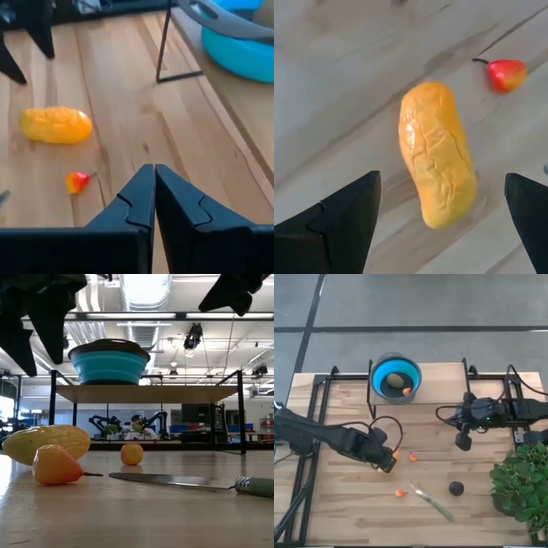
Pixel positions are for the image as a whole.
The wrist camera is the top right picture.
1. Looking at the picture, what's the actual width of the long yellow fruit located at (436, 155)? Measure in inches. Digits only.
2.0
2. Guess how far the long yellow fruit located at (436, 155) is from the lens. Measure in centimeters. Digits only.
18.3
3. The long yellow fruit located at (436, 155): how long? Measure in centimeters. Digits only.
11.2
